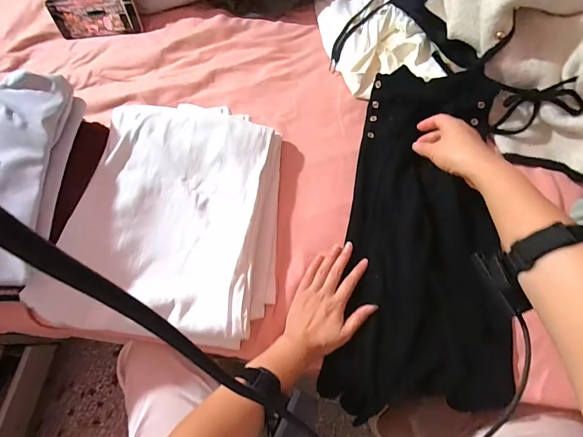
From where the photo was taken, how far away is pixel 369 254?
1.690 feet

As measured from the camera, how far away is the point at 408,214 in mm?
513

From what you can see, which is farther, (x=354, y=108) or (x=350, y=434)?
(x=350, y=434)

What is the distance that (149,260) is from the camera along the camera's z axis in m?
0.500

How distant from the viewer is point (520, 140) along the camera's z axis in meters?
0.570

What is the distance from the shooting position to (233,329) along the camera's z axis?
464mm

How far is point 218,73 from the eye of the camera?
0.664 metres

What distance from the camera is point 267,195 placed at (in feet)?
1.769

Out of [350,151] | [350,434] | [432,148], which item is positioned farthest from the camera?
[350,434]

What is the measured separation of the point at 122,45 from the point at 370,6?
1.718ft

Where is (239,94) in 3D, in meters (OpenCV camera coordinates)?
(-0.098, -0.235, 0.637)

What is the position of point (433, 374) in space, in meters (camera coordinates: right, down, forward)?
(0.198, 0.215, 0.472)

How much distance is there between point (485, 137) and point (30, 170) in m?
0.694

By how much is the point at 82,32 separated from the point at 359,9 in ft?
1.929

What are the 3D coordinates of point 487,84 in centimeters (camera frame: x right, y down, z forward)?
(32.3, -22.0, 55.3)

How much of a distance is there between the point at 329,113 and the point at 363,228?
23.2 centimetres

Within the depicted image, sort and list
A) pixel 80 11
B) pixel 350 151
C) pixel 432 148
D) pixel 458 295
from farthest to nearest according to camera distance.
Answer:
1. pixel 80 11
2. pixel 350 151
3. pixel 458 295
4. pixel 432 148

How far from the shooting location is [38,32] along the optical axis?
29.21 inches

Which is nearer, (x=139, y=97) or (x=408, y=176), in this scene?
(x=408, y=176)

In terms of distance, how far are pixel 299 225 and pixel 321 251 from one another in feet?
0.178

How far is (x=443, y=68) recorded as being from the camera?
0.596 metres

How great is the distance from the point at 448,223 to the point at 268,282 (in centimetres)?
29.0

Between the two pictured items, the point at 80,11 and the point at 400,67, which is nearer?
the point at 400,67
